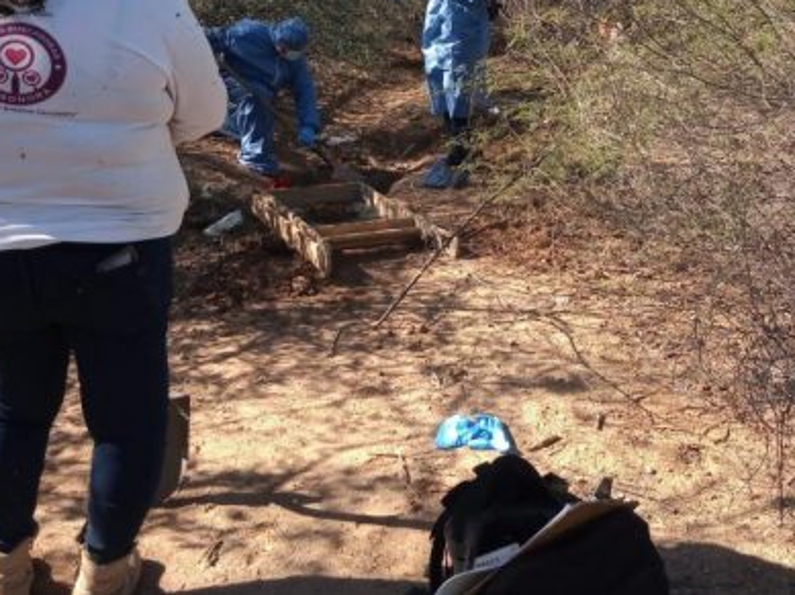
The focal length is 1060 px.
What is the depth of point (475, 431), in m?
3.11
